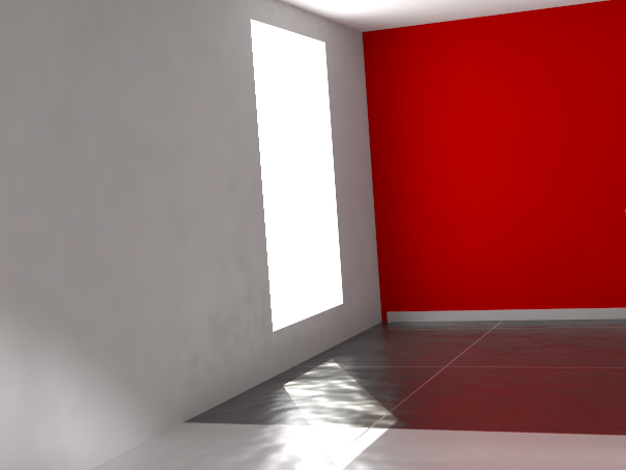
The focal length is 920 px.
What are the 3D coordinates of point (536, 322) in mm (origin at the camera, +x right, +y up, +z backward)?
(1871, -729, -7615)

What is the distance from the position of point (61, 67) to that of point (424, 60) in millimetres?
4253

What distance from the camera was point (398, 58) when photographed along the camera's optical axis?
316 inches

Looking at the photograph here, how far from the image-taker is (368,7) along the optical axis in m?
7.04

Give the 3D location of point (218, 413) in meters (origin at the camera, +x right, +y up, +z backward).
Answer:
(-0.54, -1.02, -5.32)

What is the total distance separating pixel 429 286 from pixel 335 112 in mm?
1792

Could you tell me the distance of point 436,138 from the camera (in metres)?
7.95

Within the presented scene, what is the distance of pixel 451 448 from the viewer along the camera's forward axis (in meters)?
4.25

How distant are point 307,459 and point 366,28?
4678 millimetres

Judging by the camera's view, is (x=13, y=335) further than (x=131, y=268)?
No

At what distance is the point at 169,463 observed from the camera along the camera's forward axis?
441 centimetres

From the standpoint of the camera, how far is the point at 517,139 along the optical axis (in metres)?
7.68

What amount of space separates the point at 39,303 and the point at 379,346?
344 cm

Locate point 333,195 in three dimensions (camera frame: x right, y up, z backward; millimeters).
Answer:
(165, 318, -7409)

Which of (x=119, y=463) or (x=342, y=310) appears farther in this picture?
(x=342, y=310)

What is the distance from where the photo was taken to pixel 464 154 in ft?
25.8

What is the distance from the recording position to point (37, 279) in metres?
4.14

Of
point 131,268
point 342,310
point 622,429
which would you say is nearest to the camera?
point 622,429

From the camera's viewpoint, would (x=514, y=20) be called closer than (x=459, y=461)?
No

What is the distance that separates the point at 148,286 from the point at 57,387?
85 cm

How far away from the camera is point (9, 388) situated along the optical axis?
3.95m

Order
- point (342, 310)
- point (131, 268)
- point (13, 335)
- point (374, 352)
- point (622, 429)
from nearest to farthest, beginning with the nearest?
1. point (13, 335)
2. point (622, 429)
3. point (131, 268)
4. point (374, 352)
5. point (342, 310)

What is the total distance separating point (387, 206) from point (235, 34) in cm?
272
